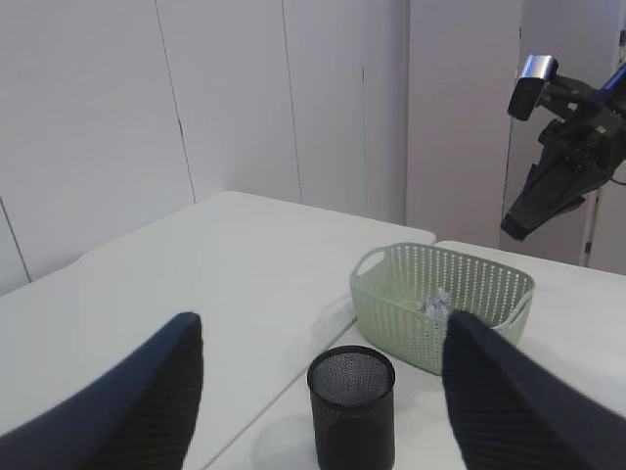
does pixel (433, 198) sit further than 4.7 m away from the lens No.
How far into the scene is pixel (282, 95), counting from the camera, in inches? 56.9 in.
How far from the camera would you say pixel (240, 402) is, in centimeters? 62.3 cm.
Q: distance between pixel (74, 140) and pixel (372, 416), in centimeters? 82.1 cm.
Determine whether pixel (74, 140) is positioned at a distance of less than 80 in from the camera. Yes.
